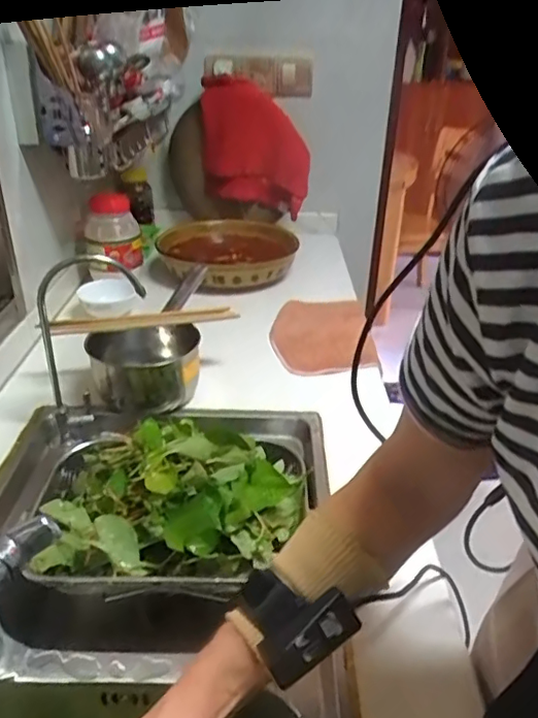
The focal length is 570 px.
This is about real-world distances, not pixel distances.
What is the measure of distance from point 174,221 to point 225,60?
446 mm

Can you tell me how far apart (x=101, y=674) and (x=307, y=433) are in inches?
15.61

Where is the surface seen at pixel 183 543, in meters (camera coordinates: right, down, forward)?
(-0.091, 0.197, 0.615)

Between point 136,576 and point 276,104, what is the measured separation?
1156mm

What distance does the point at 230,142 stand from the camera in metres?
1.296

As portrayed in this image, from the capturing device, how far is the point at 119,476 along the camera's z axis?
2.261ft

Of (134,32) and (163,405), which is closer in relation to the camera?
(163,405)

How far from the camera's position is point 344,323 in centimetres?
109.6

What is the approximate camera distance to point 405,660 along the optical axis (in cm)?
51.2

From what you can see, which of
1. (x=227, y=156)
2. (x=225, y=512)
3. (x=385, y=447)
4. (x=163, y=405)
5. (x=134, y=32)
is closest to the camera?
(x=385, y=447)

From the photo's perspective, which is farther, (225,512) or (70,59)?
(70,59)

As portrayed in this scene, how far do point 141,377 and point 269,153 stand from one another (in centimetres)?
78.4

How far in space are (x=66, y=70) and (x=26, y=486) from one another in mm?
662

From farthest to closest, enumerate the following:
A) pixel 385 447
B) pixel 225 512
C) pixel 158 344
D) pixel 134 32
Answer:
pixel 134 32 → pixel 158 344 → pixel 225 512 → pixel 385 447

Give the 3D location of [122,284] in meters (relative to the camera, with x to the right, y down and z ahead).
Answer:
(-0.307, -0.156, 1.200)

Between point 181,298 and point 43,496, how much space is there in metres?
0.380

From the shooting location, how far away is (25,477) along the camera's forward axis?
757 millimetres

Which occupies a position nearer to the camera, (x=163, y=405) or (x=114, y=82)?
(x=163, y=405)

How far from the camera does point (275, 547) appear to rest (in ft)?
2.178

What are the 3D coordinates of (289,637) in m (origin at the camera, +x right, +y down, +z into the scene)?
(0.014, 0.188, 0.389)

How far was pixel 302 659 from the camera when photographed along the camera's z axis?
0.377 meters

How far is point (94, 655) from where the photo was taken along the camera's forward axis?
0.536 m

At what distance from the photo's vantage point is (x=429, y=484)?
448 millimetres
